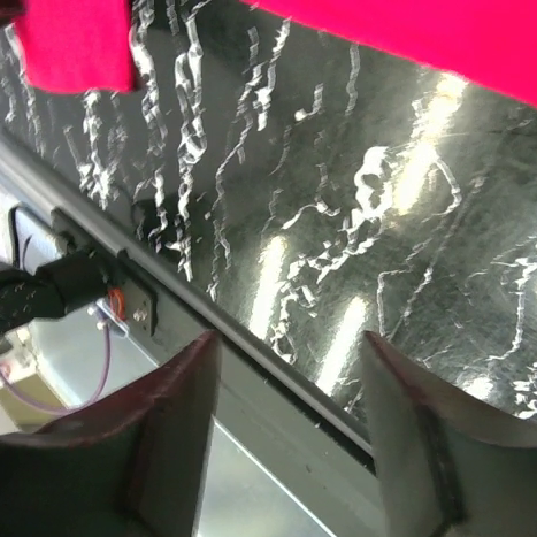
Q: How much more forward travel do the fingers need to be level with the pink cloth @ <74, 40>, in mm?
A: 328
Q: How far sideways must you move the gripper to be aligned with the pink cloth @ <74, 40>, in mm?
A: left: 188
